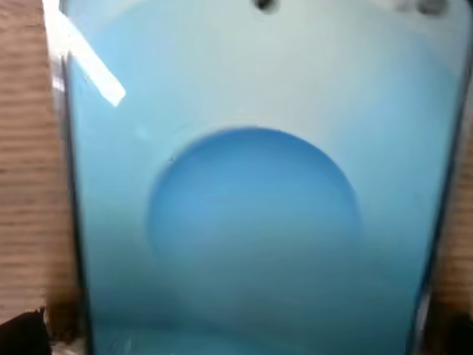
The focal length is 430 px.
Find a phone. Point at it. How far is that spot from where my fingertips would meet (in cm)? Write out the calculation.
Where the fingertips would meet: at (254, 340), depth ≈ 9.5 cm
Phone: at (264, 86), depth ≈ 7.3 cm
Ahead = object depth - fingertip depth = 7.3 - 9.5 = -2.2 cm
Right of the fingertips ≈ 0.2 cm
Down from the fingertips ≈ -5.1 cm
Total distance = √(ahead² + right² + down²) = √((-2.2)² + 0.2² + (-5.1)²) = 5.6 cm
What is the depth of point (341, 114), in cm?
7.4
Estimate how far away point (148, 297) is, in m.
0.088
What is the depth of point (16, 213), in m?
0.092
